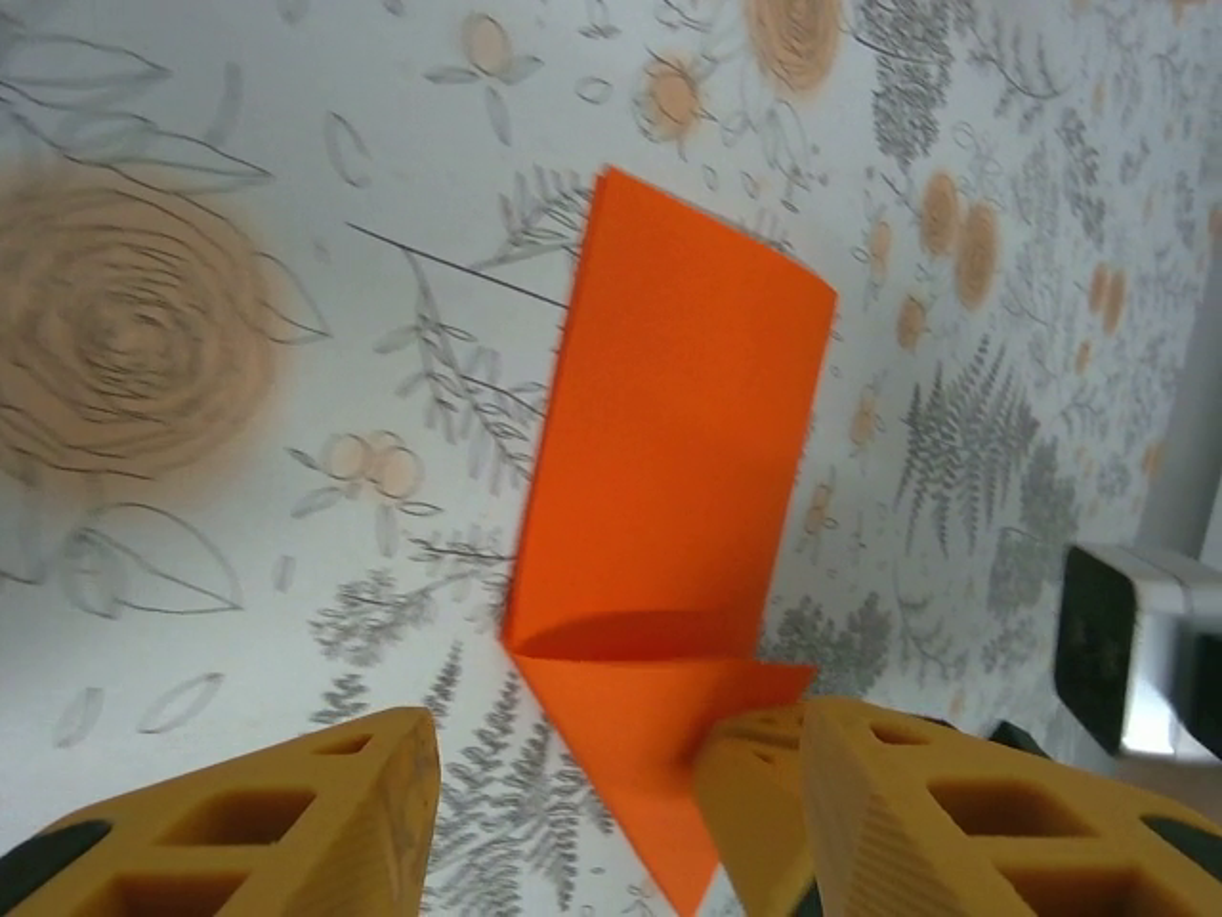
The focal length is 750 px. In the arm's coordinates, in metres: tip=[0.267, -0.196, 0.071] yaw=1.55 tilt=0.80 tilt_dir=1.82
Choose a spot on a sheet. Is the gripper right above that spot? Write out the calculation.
Sheet: at (669, 457)
Where the gripper would land: (376, 593)
Error right in the picture ≈ 0.079 m
Error up in the picture ≈ 0.011 m
Picture right, in the arm's axes = (cos(yaw), sin(yaw)) = (cos(1.55), sin(1.55)) = (0.021, 1.000)
Picture up, in the arm's axes = (-sin(yaw), cos(yaw)) = (-1.000, 0.021)
Move = error right × picture right + error up × picture up = 0.079 × (0.021, 1.000) + 0.011 × (-1.000, 0.021) = (-0.009, 0.079) m
Target = tip + move = (0.267, -0.196) + (-0.009, 0.079) = (0.258, -0.117) m
Distance to move = √((-0.009)² + 0.079²) = 0.080 m
Lined up (within 0.02 m)? 0.080 ≥ 0.02, so no
